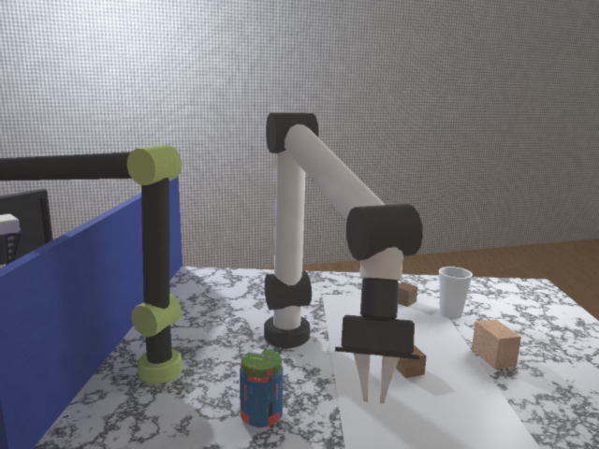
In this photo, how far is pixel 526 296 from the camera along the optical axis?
4.399ft

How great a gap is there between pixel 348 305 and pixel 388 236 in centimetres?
61.3

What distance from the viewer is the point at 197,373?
0.937 meters

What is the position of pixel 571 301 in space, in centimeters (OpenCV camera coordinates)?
(74.3, 21.1, 131.0)

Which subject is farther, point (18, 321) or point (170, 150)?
point (170, 150)

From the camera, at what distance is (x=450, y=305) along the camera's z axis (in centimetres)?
118.0

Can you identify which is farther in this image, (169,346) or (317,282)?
(317,282)

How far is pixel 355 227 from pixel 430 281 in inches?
31.97

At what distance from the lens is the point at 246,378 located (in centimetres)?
76.9

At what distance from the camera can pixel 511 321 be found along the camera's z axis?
118.6 cm

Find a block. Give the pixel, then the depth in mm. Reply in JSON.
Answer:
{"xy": [407, 294], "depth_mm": 1242}

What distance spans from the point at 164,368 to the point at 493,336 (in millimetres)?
652

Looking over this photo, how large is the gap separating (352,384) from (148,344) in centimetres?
39.2

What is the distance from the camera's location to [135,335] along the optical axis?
1.079 m

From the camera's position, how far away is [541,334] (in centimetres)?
112.3

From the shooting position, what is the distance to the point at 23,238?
1.747 meters

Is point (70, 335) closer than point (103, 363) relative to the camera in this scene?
Yes

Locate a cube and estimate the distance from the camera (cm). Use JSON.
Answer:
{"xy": [413, 365], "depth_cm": 93.1}

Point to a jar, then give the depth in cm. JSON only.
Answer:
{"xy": [261, 388], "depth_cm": 76.4}

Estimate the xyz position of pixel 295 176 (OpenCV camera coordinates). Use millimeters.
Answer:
(-8, -96, 952)

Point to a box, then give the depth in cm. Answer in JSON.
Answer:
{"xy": [496, 343], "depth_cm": 96.4}
